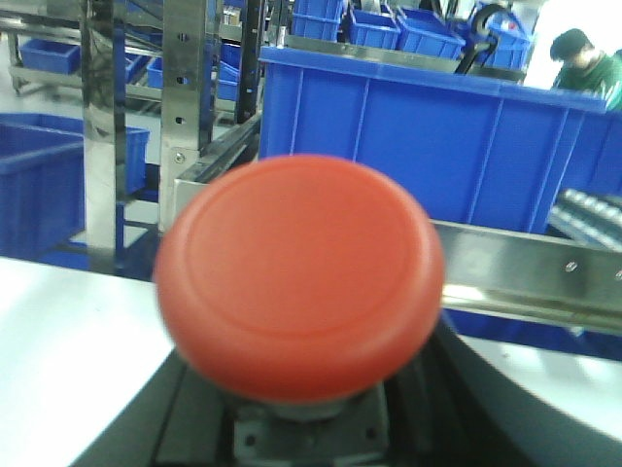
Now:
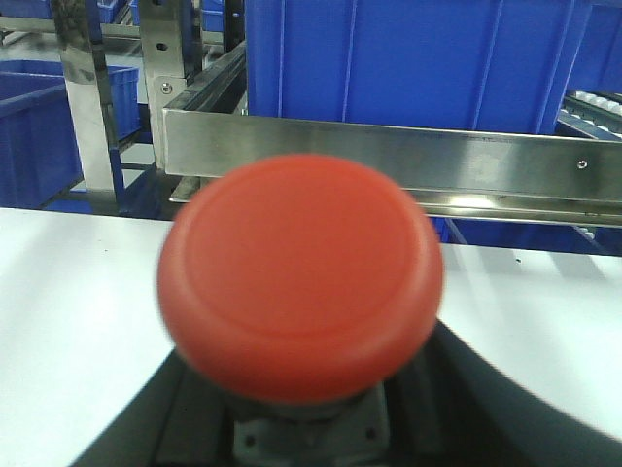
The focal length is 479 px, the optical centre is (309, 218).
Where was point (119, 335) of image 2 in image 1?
[101, 400]
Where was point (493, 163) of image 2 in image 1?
[485, 258]
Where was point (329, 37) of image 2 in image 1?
[339, 128]
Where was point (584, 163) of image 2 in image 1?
[572, 266]
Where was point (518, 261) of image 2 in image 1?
[505, 355]
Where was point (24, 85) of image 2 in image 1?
[40, 140]
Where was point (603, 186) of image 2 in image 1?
[589, 289]
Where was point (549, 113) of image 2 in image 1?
[540, 216]
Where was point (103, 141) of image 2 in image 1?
[111, 202]
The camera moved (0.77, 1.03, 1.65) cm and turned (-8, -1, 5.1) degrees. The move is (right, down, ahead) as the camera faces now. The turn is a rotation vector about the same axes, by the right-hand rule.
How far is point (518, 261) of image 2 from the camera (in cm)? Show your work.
Same point in image 1: (505, 355)
Lens distortion: small
Without the rotation = (505, 355) rotated by (8, 1, -5.1) degrees = (518, 268)
Parallax in y = 268 − 261 = 7 px, too small to triangulate
Estimated depth ≈ 60.8 cm
